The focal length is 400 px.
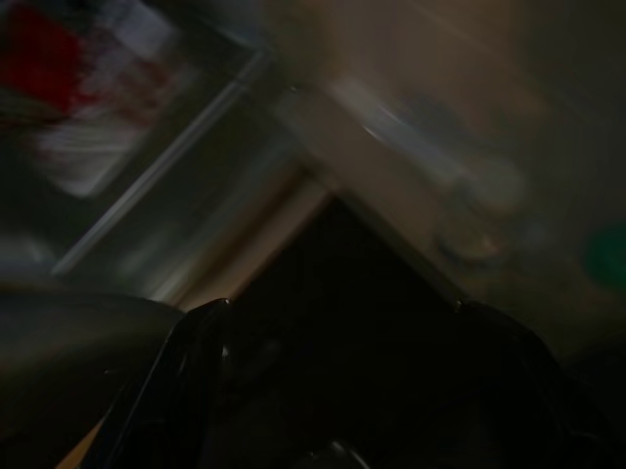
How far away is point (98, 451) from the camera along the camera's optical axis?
65mm

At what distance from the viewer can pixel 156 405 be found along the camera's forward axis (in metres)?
0.069

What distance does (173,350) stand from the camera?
8.2 centimetres

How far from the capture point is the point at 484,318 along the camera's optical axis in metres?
0.094

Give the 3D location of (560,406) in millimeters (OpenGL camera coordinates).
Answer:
(44, -31, -69)

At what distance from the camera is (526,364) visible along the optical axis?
7.7 cm

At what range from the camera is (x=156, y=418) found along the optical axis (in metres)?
0.066

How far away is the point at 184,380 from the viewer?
2.96 inches

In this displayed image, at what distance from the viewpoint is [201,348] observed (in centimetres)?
8.3

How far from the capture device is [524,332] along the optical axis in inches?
3.26
